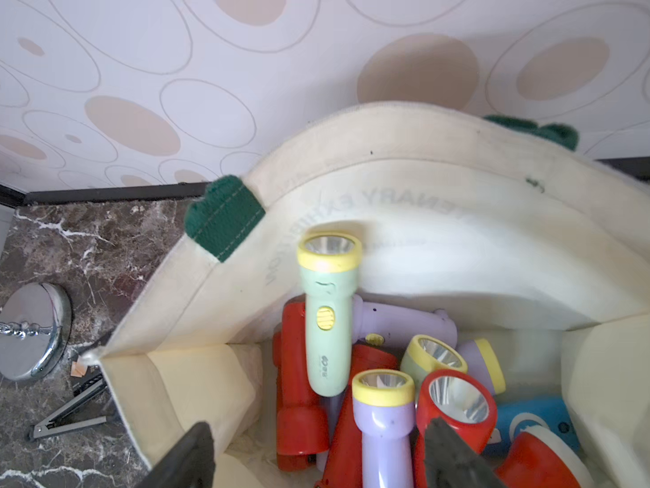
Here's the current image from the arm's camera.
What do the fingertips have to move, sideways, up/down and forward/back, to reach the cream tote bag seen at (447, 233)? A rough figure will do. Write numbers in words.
Right eight centimetres, up two centimetres, forward twelve centimetres.

